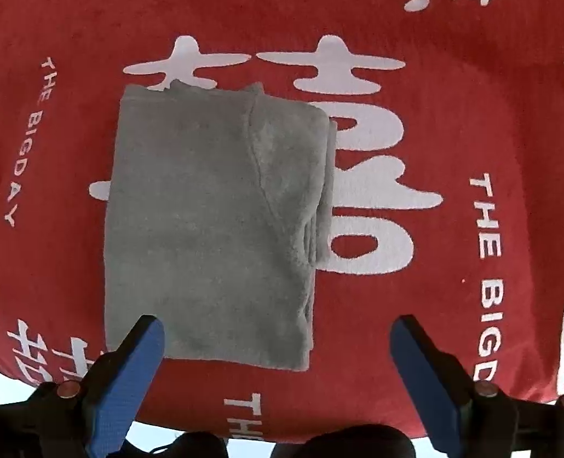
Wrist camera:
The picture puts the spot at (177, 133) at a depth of 35.2 centimetres.
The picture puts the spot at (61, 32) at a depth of 34.3 centimetres.
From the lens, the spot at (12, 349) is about 34.5 centimetres away.
